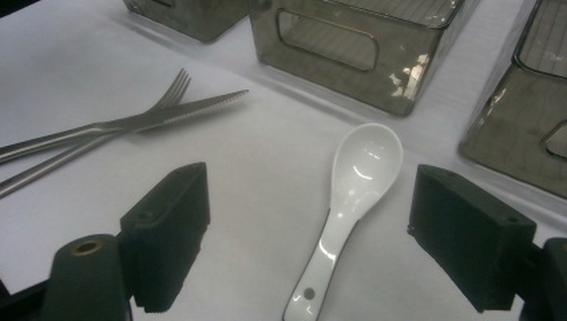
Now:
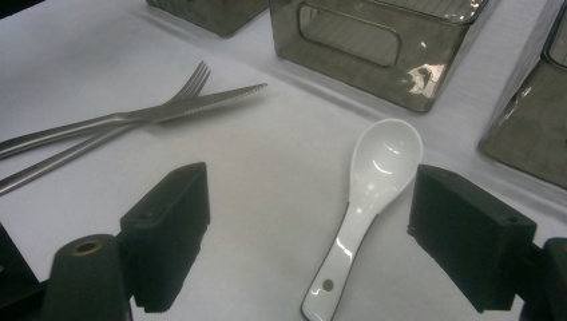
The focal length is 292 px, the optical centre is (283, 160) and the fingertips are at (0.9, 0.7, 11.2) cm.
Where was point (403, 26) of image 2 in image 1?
[380, 31]
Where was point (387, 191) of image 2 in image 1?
[368, 196]
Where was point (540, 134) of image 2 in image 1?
[517, 136]
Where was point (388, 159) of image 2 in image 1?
[368, 164]
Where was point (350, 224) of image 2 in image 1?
[332, 229]
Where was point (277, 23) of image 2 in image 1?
[257, 29]
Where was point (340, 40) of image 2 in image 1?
[320, 46]
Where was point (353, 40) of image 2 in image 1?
[333, 46]
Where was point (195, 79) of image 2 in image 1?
[176, 87]
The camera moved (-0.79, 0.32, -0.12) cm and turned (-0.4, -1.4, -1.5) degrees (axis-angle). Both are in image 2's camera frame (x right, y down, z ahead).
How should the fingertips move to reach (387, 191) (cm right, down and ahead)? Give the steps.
Same point in image 1: (368, 196)
Lens distortion: small
With the camera's turn undone = (368, 196) rotated by (0.4, 1.4, 1.5) degrees = (375, 197)
Disparity in x = 375 − 387 = -12 px
Pixels from centre = 375 − 283 = 92 px
Depth = (focal length × move right − pixels from centre × move ahead) / disparity = (292 × (-0.79) − 92 × (-0.12)) / (-12) = (-230.68 − (-11.04)) / (-12) = -219.64 / (-12) = 18.3 cm
Right of the camera = (x − centre x) × depth / focal length = (387 − 283) × 18.3 / 292 = 6.5 cm
Down from the camera = (y − centre y) × depth / focal length = (191 − 160) × 18.3 / 292 = 1.9 cm
From the fingertips = (right, down, depth) − fingertips = (6.5, 1.9, 18.3) − (0.9, 0.7, 11.2) = (5.6, 1.2, 7.1) cm
If I closed now, would that point be between the fingertips? no
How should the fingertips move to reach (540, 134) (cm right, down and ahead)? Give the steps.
Same point in image 1: (517, 136)
Lens distortion: small, but the parallax is too slight for a reliable depth
Estimated depth ≈ 16.4 cm
Right of the camera ≈ 14.7 cm
Down from the camera ≈ -1.5 cm
From the fingertips = (right, down, depth) − fingertips = (14.7, -1.5, 16.4) − (0.9, 0.7, 11.2) = (13.8, -2.2, 5.2) cm
If I closed now, would that point be between the fingertips? no
